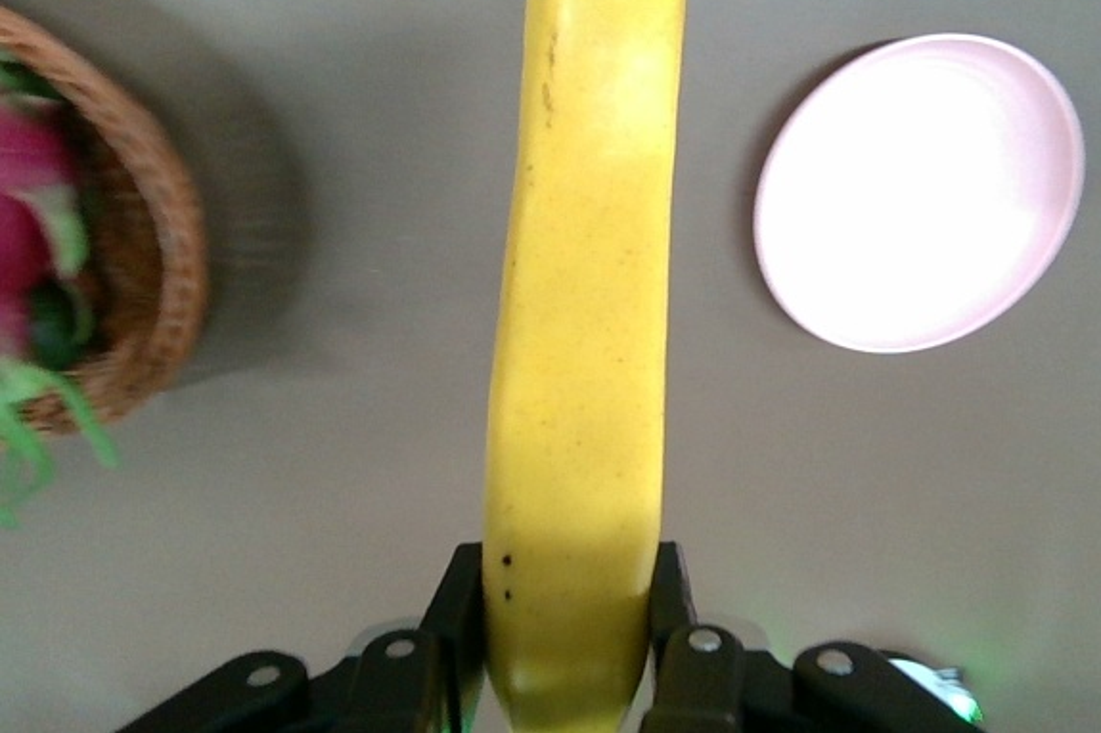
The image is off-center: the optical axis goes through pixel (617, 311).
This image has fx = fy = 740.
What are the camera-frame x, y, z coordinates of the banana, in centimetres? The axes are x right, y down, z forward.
(-0.6, -0.4, 13.5)
